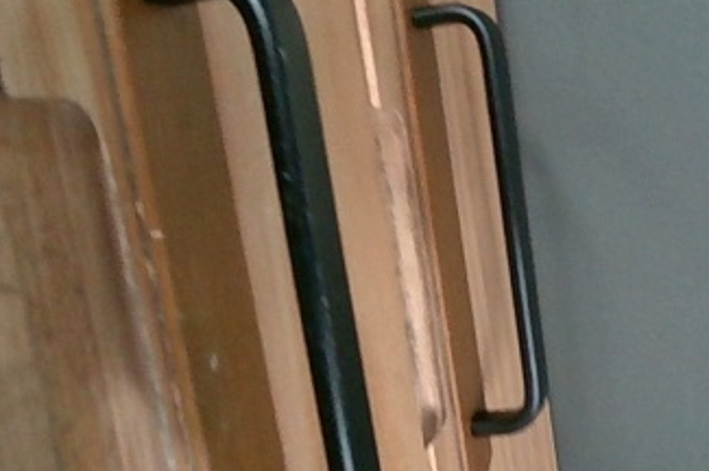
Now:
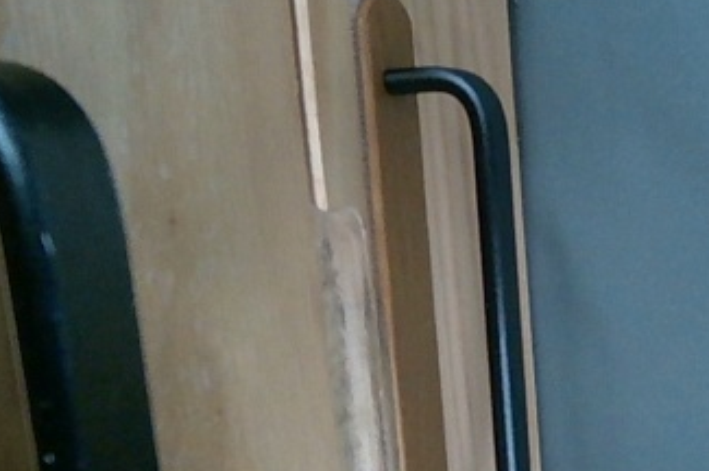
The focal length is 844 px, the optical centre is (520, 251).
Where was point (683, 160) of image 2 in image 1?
[641, 86]
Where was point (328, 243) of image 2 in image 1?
[378, 140]
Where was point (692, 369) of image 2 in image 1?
[660, 258]
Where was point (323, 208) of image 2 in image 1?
[377, 107]
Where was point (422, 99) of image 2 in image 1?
[436, 36]
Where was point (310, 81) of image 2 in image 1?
[363, 14]
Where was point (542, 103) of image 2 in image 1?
[523, 49]
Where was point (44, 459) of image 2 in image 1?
[285, 179]
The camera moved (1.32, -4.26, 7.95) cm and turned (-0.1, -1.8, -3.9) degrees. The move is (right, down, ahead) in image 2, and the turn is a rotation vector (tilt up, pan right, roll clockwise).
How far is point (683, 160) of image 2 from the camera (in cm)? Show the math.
Match in image 1: (641, 86)
Lens distortion: small
Without the rotation = (641, 86) rotated by (0.1, 1.8, 3.9) degrees = (679, 93)
Parallax in y = 93 - 160 = -67 px
Pixels from centre = 93 - 251 = -158 px
Depth = (focal length × move down - pixels from centre × move ahead) / parallax = (844 × (-4.26) - (-158) × 7.95) / (-67) = (-3595.44 - (-1256.1)) / (-67) = -2339.34 / (-67) = 34.9 cm
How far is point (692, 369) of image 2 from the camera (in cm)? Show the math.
Match in image 1: (660, 258)
Lens distortion: small
Without the rotation = (660, 258) rotated by (0.1, 1.8, 3.9) degrees = (687, 267)
Parallax in y = 267 - 369 = -102 px
Pixels from centre = 267 - 251 = 16 px
Depth = (focal length × move down - pixels from centre × move ahead) / parallax = (844 × (-4.26) - 16 × 7.95) / (-102) = (-3595.44 - 127.2) / (-102) = -3722.64 / (-102) = 36.5 cm
